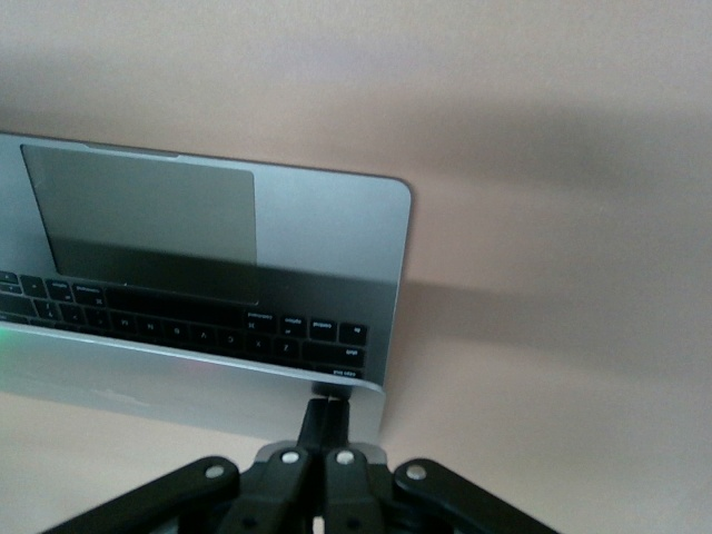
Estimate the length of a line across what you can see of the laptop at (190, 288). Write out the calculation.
Real size ≈ 13.4 cm
Edges: (175, 420), (207, 156)
Size in the image = √((207 - 175)² + (420 - 156)²) = 266 px
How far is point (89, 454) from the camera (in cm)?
38.0
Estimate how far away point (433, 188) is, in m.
0.227
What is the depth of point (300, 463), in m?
0.115
